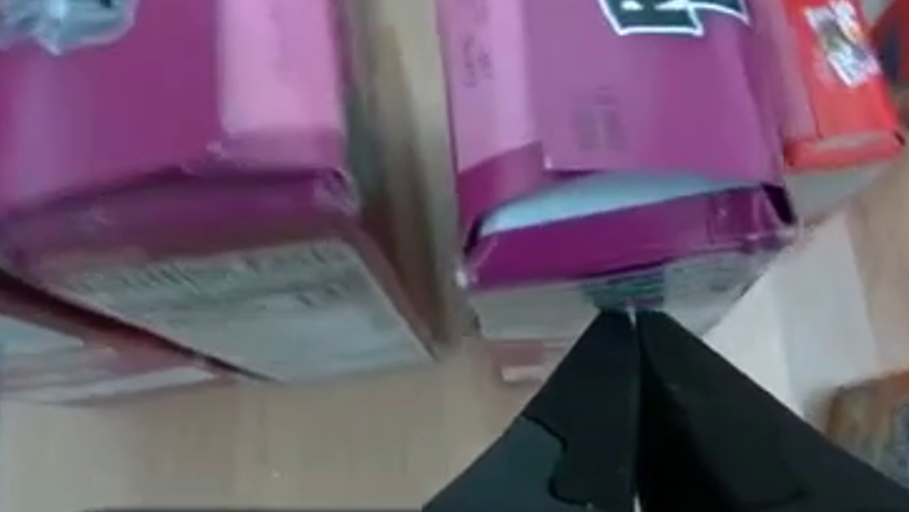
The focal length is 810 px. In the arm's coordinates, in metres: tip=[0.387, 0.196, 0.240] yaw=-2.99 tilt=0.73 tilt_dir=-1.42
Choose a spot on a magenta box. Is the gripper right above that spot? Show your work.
Magenta box: at (618, 159)
Spot straight below the gripper: (630, 347)
Error right in the image ≈ -0.004 m
Error up in the image ≈ 0.012 m
Image right, in the arm's axes = (cos(yaw), sin(yaw)) = (cos(-2.99), sin(-2.99)) = (-0.989, -0.151)
Image up, in the arm's axes = (-sin(yaw), cos(yaw)) = (0.151, -0.989)
Move = error right × image right + error up × image up = -0.004 × (-0.989, -0.151) + 0.012 × (0.151, -0.989) = (0.006, -0.011) m
Goal = tip + move = (0.387, 0.196) + (0.006, -0.011) = (0.393, 0.185) m
Distance to move = √(0.006² + (-0.011)²) = 0.013 m
Lined up (within 0.02 m)? 0.013 < 0.02, so yes
